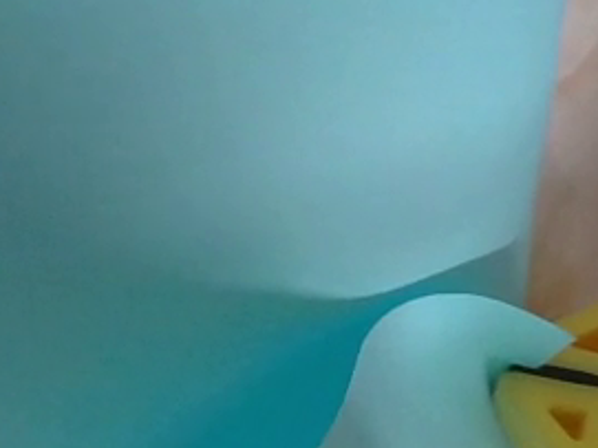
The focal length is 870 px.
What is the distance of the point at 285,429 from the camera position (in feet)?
0.37

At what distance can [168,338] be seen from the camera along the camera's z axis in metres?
0.10

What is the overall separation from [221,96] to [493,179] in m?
0.05

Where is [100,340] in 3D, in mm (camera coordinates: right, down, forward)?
(-19, 12, 91)

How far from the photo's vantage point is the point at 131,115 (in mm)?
85

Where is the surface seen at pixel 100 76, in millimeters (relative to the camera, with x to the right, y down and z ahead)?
(-18, -13, 82)

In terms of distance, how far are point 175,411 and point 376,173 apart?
0.04 metres

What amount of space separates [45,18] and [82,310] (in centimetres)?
2.8

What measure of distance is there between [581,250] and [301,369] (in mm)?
62

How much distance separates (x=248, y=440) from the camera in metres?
0.11

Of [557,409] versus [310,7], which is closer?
[310,7]

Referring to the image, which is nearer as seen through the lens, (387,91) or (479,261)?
(387,91)

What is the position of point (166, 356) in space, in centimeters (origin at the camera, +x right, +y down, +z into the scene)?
(-1.4, 1.4, 9.6)

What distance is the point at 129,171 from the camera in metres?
0.09

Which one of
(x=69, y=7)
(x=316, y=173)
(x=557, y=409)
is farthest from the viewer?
(x=557, y=409)

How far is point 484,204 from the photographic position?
0.12 meters

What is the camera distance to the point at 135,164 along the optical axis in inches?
3.42

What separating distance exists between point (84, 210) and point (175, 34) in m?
0.02

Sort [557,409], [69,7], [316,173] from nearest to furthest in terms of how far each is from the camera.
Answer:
[69,7] → [316,173] → [557,409]

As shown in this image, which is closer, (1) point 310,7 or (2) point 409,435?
(1) point 310,7

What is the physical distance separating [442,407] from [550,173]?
0.131 feet

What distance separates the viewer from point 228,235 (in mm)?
97

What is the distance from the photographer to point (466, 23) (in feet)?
0.36
